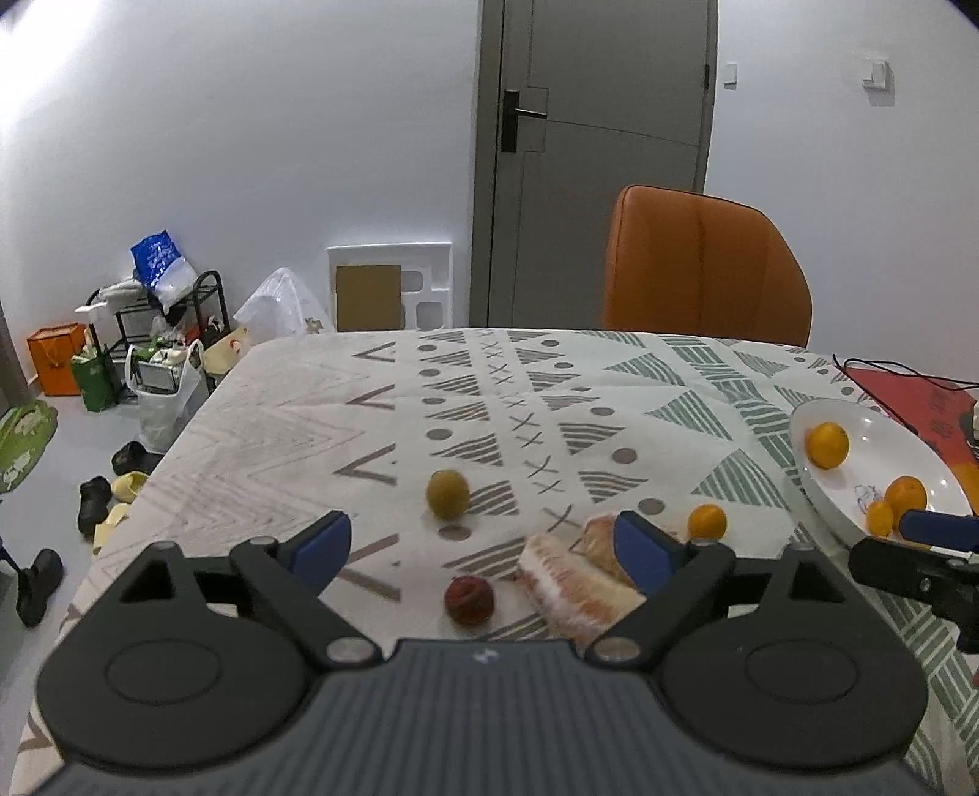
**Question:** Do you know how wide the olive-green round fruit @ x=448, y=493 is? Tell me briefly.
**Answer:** I'd say 2.6 cm.

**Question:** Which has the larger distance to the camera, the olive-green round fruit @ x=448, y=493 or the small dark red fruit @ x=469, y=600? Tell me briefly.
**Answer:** The olive-green round fruit is the more distant one.

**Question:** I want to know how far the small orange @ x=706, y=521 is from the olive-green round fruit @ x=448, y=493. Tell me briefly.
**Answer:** My estimate is 15.3 cm.

